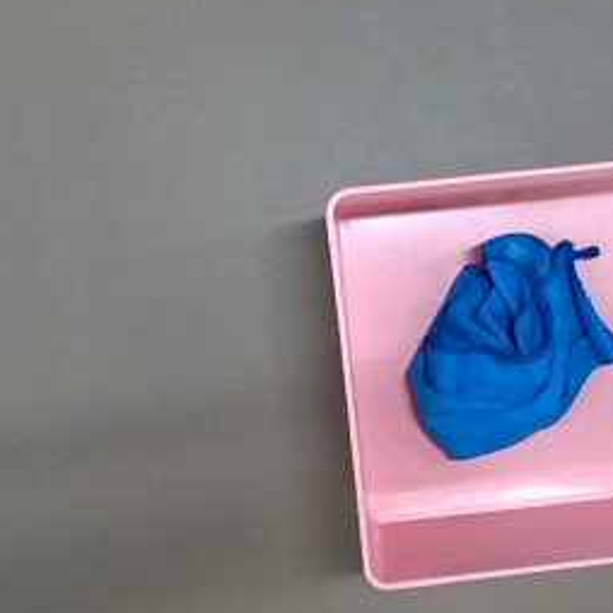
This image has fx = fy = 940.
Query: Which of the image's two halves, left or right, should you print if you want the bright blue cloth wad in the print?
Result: right
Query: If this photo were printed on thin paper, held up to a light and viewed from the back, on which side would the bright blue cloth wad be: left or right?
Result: left
